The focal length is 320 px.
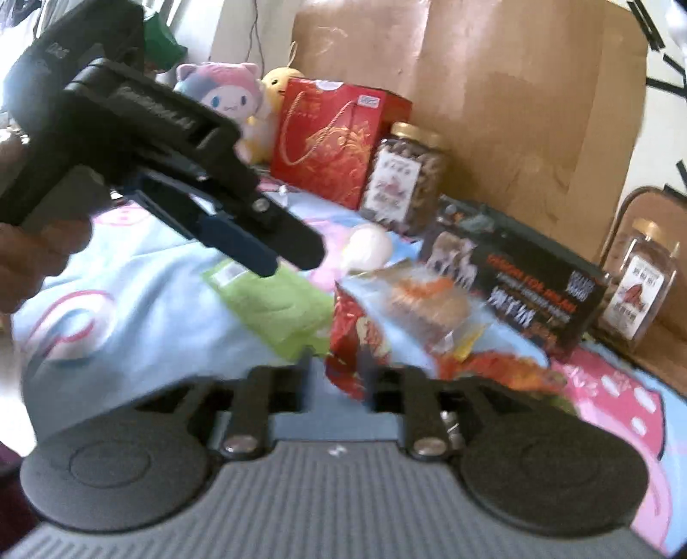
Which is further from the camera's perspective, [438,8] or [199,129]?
[438,8]

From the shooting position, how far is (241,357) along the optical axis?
17.3 cm

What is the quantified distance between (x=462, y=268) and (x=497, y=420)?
268mm

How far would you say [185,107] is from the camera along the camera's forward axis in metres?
0.083

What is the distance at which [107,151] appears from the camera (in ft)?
0.315

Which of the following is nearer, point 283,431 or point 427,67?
point 283,431

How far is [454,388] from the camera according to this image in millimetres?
79

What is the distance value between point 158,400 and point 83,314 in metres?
0.148

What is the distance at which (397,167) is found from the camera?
0.418m

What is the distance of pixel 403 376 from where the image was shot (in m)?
0.089

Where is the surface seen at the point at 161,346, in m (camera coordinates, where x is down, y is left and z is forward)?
(0.041, 0.099, 0.162)

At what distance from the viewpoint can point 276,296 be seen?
8.73 inches

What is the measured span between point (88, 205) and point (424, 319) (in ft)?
0.685

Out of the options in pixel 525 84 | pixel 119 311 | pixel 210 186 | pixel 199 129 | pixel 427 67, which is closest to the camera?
pixel 199 129

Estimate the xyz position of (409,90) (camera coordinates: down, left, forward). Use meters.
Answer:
(-0.338, -0.137, 0.508)

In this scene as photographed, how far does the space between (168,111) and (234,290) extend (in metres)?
0.150

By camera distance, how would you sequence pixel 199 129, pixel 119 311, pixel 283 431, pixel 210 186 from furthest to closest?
pixel 119 311 → pixel 283 431 → pixel 210 186 → pixel 199 129

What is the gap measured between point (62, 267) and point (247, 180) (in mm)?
109

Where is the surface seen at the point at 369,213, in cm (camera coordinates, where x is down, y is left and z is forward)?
(-9.0, -5.0, 46.1)

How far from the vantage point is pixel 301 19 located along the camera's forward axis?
0.585m

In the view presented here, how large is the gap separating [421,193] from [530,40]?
0.343 meters

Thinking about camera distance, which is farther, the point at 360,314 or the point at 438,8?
the point at 438,8

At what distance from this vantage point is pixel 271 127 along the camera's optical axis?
553 millimetres
